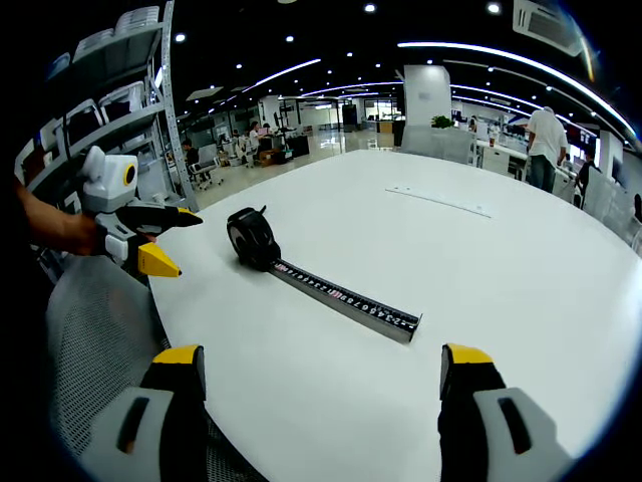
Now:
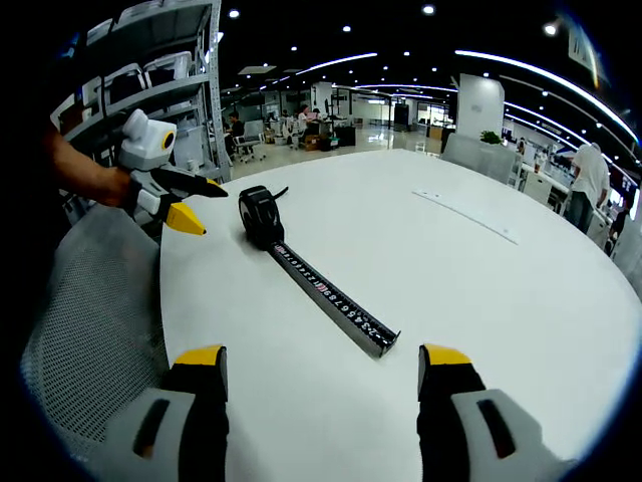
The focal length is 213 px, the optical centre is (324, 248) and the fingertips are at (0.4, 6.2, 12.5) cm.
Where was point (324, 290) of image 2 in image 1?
[339, 296]
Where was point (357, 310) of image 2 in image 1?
[377, 306]
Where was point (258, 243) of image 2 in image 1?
[256, 265]
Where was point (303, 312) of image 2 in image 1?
[325, 321]
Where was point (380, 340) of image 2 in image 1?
[406, 326]
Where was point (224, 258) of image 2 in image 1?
[223, 286]
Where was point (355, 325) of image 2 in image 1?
[380, 320]
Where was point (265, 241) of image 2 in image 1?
[264, 262]
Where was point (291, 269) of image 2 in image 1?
[299, 284]
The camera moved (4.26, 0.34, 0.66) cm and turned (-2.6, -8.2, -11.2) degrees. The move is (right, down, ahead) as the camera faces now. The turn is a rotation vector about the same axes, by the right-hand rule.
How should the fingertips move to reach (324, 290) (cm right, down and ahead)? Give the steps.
Match in image 1: (339, 296)
Lens distortion: small
Corrected for the turn = (339, 296) rotated by (2.6, 8.2, 11.2) degrees = (361, 292)
Disparity in x = 361 - 324 = 37 px
Pixels from centre = 361 - 324 = 37 px
Depth = (focal length · move right - pixels from centre · move ahead) / disparity = (213 · 4.26 - 37 · 0.66) / 37 = (907.38 - 24.42) / 37 = 882.96 / 37 = 23.9 cm
Right of the camera = (x - centre x) · depth / focal length = (324 - 324) · 23.9 / 213 = 0.0 cm
Down from the camera = (y - centre y) · depth / focal length = (290 - 248) · 23.9 / 213 = 4.7 cm
From the fingertips = (right, down, depth) - fingertips = (0.0, 4.7, 23.9) - (0.4, 6.2, 12.5) = (-0.4, -1.5, 11.4) cm
Between the fingers? no
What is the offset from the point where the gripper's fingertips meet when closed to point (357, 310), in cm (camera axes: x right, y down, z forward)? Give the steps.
Match in image 1: (377, 306)
Lens distortion: small
Corrected for the turn = (377, 306) rotated by (2.6, 8.2, 11.2) degrees = (398, 310)
Disparity in x = 398 - 357 = 41 px
Pixels from centre = 398 - 324 = 74 px
Depth = (focal length · move right - pixels from centre · move ahead) / disparity = (213 · 4.26 - 74 · 0.66) / 41 = (907.38 - 48.84) / 41 = 858.54 / 41 = 20.9 cm
Right of the camera ≈ 3.4 cm
Down from the camera ≈ 6.3 cm
From the fingertips = (right, down, depth) - fingertips = (3.4, 6.3, 20.9) - (0.4, 6.2, 12.5) = (3.0, 0.1, 8.4) cm
Between the fingers? no
